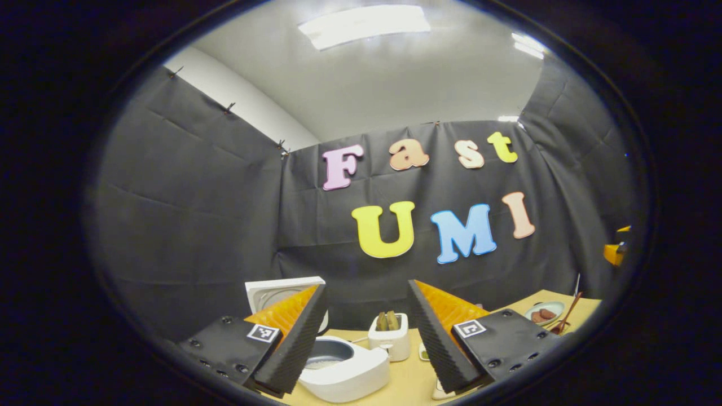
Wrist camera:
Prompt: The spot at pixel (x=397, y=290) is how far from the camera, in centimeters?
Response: 84 cm

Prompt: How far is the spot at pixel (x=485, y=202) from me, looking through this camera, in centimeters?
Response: 84 cm

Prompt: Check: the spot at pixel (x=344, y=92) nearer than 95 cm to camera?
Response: nope

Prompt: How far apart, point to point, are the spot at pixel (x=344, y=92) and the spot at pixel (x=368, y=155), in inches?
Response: 71 in

